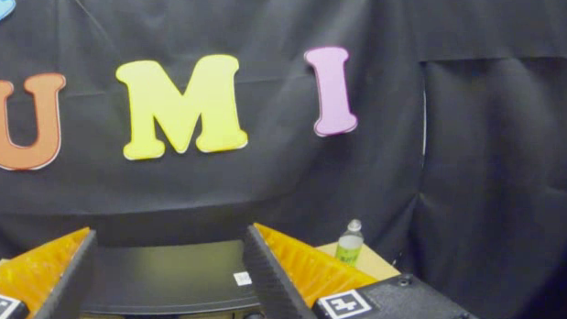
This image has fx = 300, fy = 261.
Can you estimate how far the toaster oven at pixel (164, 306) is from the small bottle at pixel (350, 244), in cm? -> ~47.8 centimeters
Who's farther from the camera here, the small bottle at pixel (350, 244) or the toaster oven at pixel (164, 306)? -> the small bottle
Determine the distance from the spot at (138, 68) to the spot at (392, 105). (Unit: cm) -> ~91.1 centimeters
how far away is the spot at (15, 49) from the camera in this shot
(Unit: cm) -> ~52.2 centimeters
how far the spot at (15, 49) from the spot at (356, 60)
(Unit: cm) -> ~113.3 centimeters
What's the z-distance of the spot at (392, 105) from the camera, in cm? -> ~107.2 centimeters
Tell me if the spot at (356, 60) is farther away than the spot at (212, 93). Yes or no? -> yes
